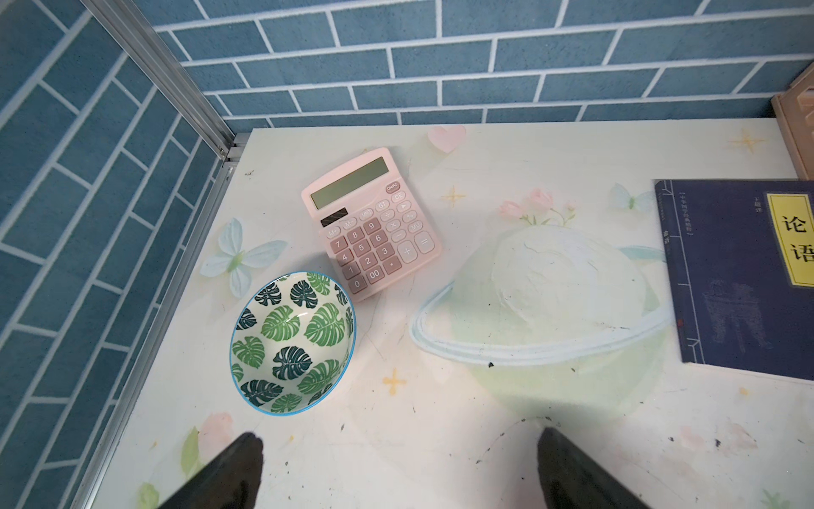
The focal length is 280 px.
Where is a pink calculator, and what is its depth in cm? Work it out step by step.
Pixel: (377, 234)
Edges: (339, 166), (400, 278)
Span in the image = sqrt((400 - 339)^2 + (278 - 166)^2) = 128 px
Physical span: about 14.6 cm
Distance from the camera = focal length * physical span / span in the image = 280 * 14.6 / 128 = 31.9 cm
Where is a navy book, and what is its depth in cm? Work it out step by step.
Pixel: (736, 227)
Edges: (734, 180), (734, 367)
Span in the image = 367 - 180 = 187 px
Physical span: about 18.6 cm
Distance from the camera = focal length * physical span / span in the image = 280 * 18.6 / 187 = 27.9 cm
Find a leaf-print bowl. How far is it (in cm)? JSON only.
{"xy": [295, 329], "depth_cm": 30.9}
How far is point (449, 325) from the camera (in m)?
0.29
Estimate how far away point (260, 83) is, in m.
0.41
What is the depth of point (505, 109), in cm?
38.5
